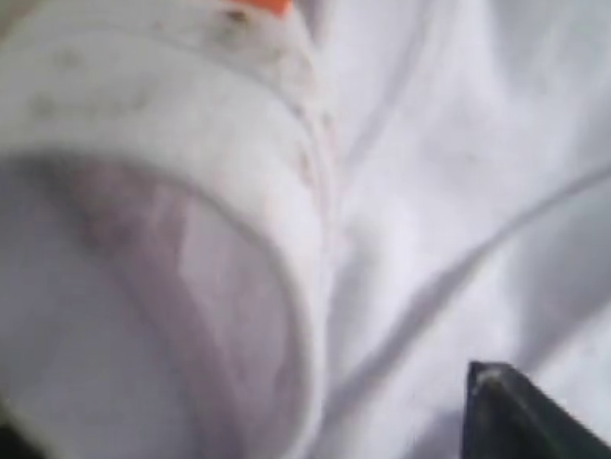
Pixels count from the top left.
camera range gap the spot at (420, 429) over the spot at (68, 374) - 0.06 meters
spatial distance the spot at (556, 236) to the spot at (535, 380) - 0.03 meters
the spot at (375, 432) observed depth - 0.15 meters
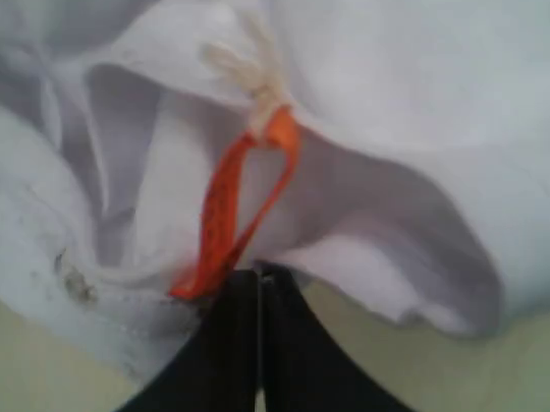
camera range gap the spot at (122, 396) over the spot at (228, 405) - 0.25 meters
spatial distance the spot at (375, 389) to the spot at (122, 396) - 0.28 meters
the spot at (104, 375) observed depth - 0.30 meters
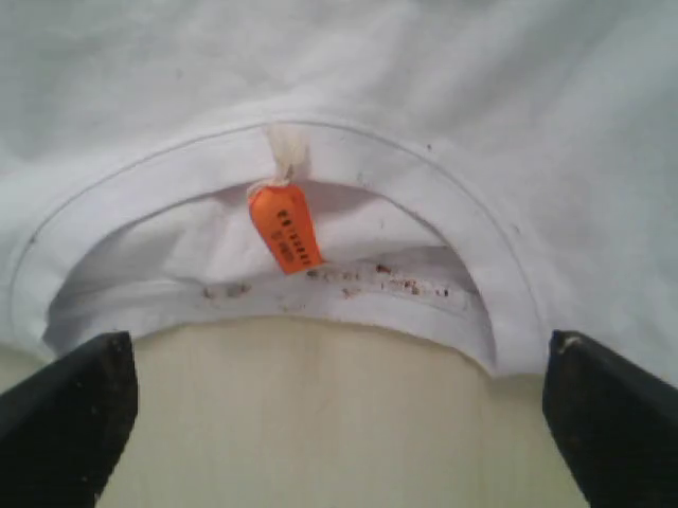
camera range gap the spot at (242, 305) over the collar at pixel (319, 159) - 0.03 meters
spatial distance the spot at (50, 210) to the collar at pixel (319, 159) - 0.11 meters
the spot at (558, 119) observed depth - 0.18 meters
